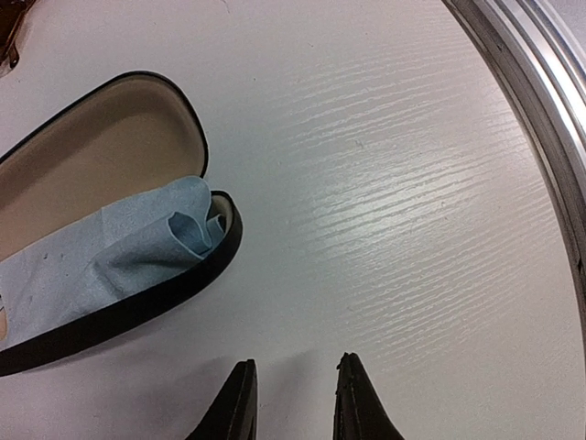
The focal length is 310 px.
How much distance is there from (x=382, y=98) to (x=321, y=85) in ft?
0.106

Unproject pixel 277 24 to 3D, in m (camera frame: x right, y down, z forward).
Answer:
(-0.004, -0.112, 0.161)

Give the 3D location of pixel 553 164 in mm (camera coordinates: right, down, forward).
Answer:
(172, -32, 146)

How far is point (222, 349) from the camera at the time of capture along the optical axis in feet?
0.421

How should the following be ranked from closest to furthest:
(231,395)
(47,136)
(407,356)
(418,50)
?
(231,395)
(47,136)
(407,356)
(418,50)

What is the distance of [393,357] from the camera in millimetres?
127

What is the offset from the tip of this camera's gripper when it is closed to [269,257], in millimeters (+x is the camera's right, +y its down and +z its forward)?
(-6, -34, 43)

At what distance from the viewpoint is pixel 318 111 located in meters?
0.149

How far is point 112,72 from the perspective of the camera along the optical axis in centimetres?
15.6

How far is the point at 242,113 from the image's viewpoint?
0.149 m

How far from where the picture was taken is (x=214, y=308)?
13.2cm

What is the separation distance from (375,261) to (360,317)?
0.026 m

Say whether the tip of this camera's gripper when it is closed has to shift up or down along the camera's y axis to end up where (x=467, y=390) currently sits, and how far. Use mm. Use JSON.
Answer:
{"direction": "down", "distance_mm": 37}

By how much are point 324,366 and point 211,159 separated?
10.8cm

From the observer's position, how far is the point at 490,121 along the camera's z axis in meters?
0.149

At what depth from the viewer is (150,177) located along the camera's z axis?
13.2 cm

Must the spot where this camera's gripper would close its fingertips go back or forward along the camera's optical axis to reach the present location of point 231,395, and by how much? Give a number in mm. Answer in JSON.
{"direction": "back", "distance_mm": 22}

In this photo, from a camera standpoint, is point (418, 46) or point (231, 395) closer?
point (231, 395)

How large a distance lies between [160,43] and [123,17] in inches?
1.91

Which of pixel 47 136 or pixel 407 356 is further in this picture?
pixel 407 356

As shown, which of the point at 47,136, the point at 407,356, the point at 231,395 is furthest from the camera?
the point at 407,356

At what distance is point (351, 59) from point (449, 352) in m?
0.161

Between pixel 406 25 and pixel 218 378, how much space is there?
8.80 inches

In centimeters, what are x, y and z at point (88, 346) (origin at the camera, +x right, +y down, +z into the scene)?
(-9.7, 6.5, 12.4)

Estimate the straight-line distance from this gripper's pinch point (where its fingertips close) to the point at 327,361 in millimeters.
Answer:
41

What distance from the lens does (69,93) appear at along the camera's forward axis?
0.508 feet

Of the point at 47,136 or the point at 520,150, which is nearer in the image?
the point at 47,136
